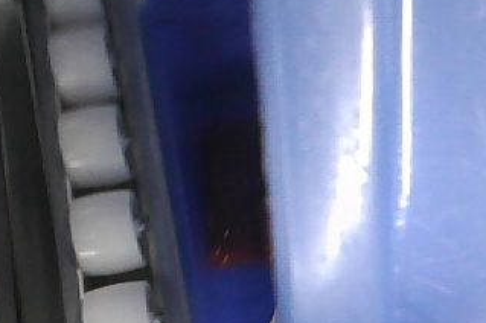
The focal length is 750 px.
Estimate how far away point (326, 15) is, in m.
0.084
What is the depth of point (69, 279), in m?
0.280
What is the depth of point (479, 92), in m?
0.139
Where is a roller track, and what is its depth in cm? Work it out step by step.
Pixel: (102, 220)
Endpoints: (50, 201), (158, 187)
Size in the image = sqrt((158 - 50)^2 + (201 - 187)^2) = 109 px
True size ≈ 4.4 cm
Depth = focal length * true size / size in the image = 750 * 4.4 / 109 = 30.3 cm
